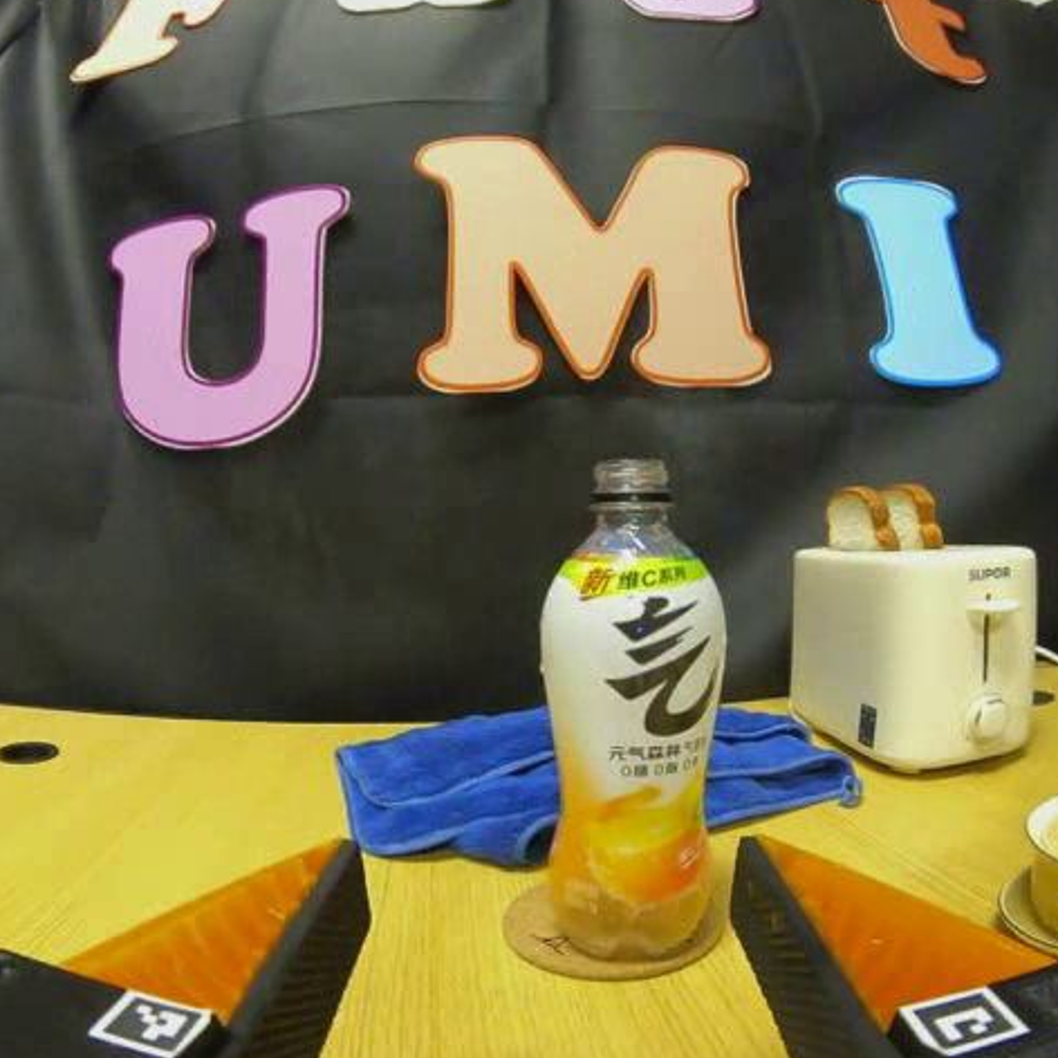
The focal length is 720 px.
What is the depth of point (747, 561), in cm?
68.1
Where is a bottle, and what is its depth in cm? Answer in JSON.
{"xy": [628, 599], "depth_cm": 20.5}
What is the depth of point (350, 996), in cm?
20.2
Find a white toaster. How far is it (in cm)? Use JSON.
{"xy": [906, 617], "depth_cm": 39.4}
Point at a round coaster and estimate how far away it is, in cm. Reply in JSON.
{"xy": [539, 942], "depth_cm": 24.0}
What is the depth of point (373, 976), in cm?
21.7
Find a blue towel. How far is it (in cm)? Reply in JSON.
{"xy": [449, 785], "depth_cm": 38.0}
